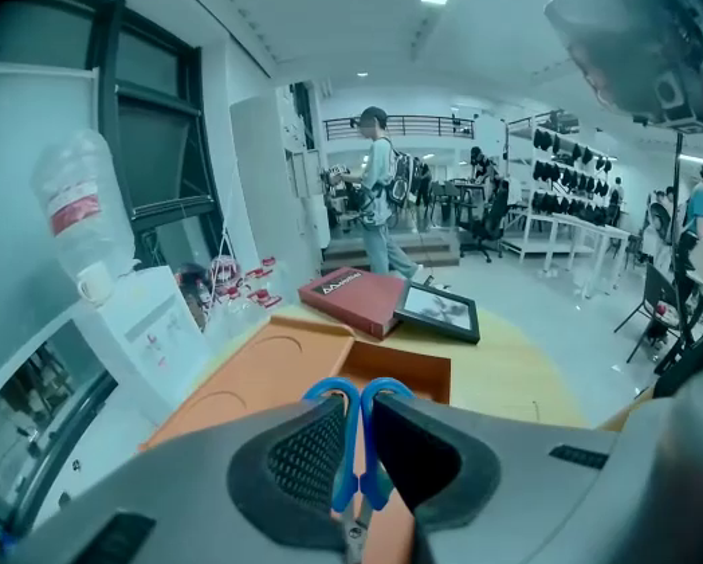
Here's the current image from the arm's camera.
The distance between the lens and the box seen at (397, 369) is 254 mm.
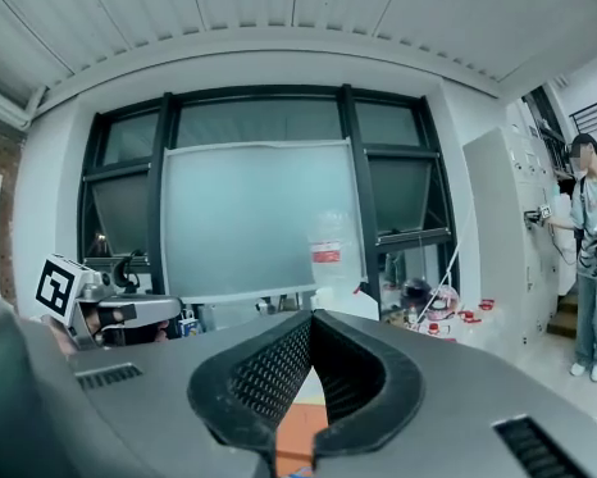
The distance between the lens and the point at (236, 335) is 87 mm.
